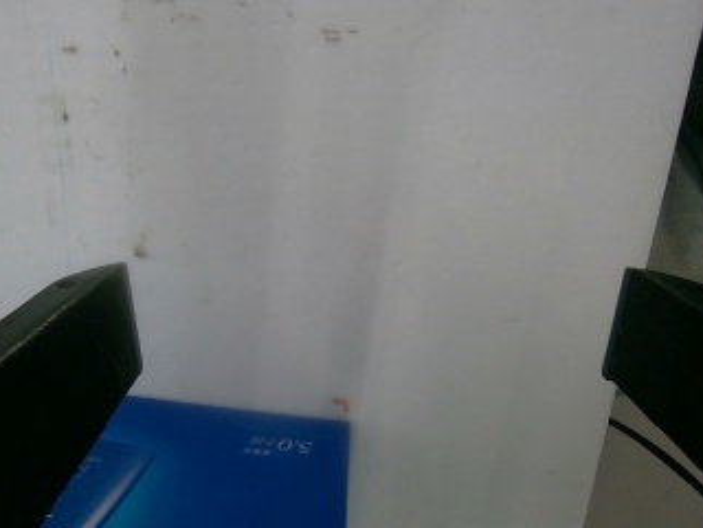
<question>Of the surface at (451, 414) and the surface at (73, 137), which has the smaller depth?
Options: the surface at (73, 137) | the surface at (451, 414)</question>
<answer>the surface at (73, 137)</answer>
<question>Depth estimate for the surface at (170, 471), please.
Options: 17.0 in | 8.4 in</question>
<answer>8.4 in</answer>
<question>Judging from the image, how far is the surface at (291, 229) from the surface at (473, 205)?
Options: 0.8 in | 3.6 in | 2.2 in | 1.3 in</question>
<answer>3.6 in</answer>
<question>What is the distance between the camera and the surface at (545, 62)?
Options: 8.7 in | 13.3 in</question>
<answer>8.7 in</answer>
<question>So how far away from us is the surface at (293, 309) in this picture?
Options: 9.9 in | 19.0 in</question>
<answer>9.9 in</answer>
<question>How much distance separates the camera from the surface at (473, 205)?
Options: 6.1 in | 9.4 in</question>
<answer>9.4 in</answer>
